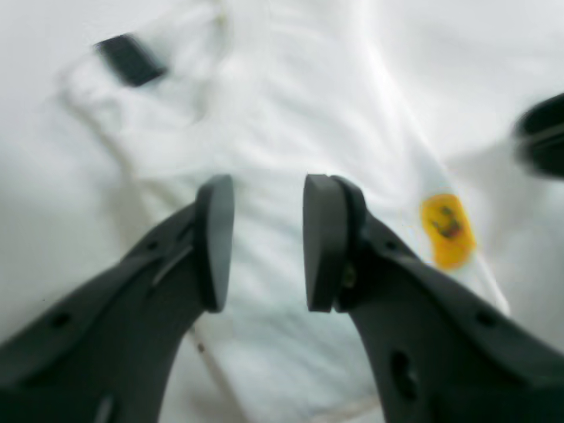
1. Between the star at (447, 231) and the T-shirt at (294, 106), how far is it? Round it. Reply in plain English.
A straight line from the T-shirt at (294, 106) to the star at (447, 231) would be 5 inches long.
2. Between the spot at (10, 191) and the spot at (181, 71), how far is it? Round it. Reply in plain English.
A straight line from the spot at (181, 71) to the spot at (10, 191) would be 5 inches long.
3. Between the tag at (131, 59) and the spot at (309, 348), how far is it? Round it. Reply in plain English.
A straight line from the spot at (309, 348) to the tag at (131, 59) would be 9 inches long.
